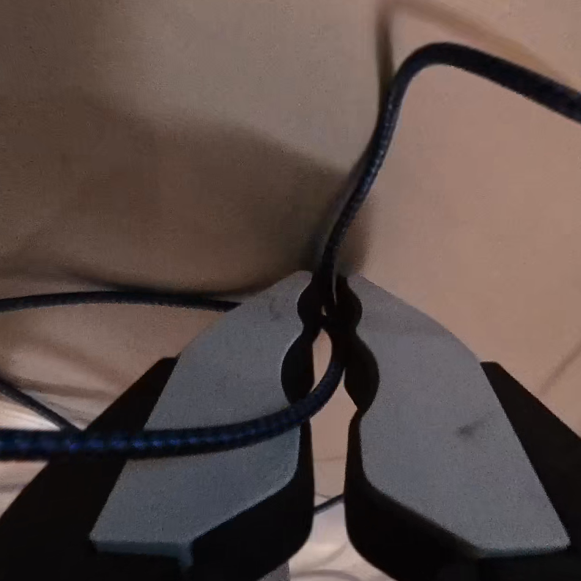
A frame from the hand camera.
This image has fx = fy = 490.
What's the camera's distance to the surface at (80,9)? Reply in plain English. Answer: The depth of the surface at (80,9) is 0.098 metres.
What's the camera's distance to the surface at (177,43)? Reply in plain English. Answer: The depth of the surface at (177,43) is 0.102 metres.
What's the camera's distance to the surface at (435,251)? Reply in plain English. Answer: The depth of the surface at (435,251) is 0.142 metres.
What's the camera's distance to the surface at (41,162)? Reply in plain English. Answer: The depth of the surface at (41,162) is 0.119 metres.
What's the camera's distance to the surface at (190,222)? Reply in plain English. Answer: The depth of the surface at (190,222) is 0.133 metres.
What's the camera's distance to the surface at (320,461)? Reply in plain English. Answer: The depth of the surface at (320,461) is 0.230 metres.
